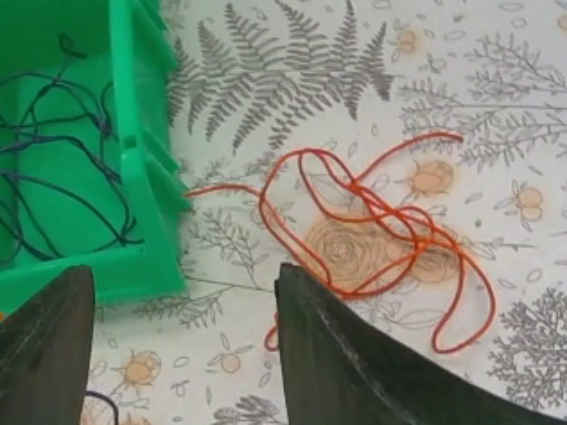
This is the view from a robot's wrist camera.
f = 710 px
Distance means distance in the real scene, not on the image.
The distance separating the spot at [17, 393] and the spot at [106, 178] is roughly 12.5 inches.
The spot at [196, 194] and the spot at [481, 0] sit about 7.2 inches from each other.
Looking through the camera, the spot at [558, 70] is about 14.3 inches away.
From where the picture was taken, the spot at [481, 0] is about 15.2 inches away.
